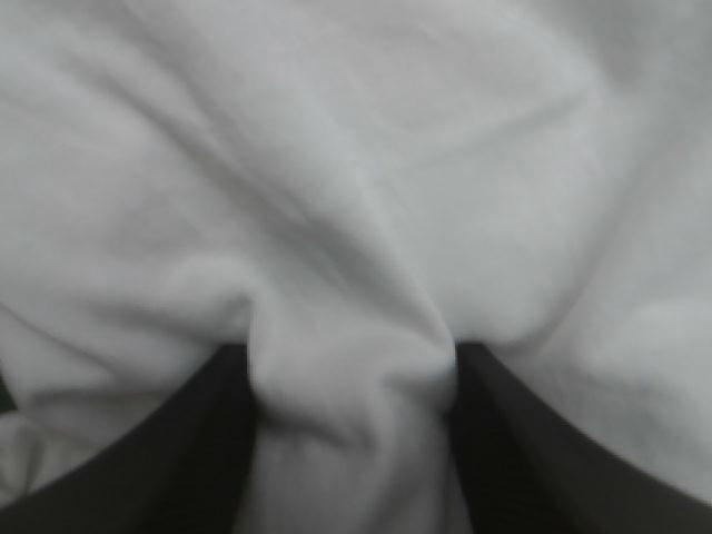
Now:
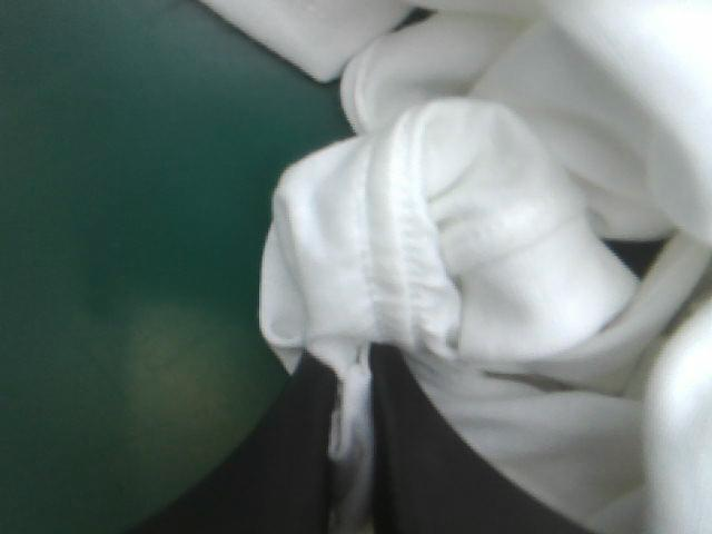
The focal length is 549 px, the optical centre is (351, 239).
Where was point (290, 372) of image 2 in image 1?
on the gripper
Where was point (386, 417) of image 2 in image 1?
on the gripper
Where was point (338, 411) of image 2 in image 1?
moved
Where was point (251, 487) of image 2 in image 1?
on the gripper
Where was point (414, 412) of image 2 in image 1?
on the gripper
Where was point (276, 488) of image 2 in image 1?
on the gripper
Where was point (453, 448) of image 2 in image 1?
on the gripper
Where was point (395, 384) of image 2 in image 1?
on the gripper
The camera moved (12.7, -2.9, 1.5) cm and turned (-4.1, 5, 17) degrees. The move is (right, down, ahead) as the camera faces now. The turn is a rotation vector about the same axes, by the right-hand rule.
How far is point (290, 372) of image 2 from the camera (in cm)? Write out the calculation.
In image 1: it moves with the camera, so can't triangulate
Depth ≈ 10.9 cm
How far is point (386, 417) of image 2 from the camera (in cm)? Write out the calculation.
In image 1: it moves with the camera, so can't triangulate
Depth ≈ 8.6 cm
